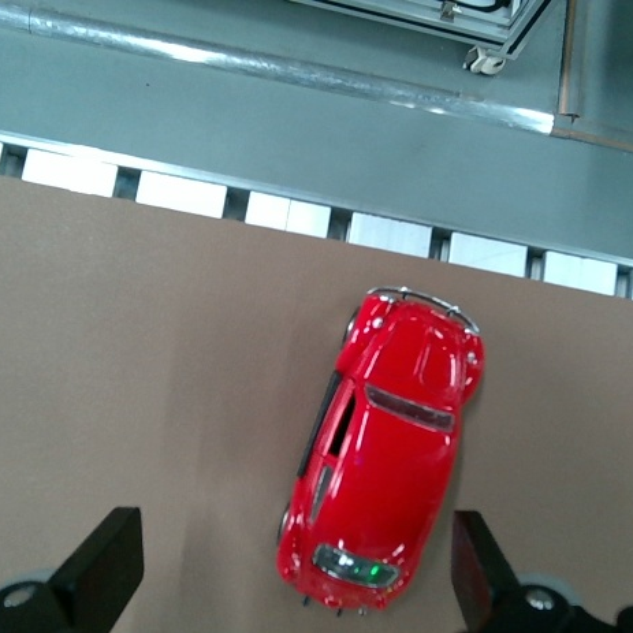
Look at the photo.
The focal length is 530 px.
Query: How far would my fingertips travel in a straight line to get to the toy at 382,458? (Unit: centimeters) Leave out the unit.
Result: 3.4
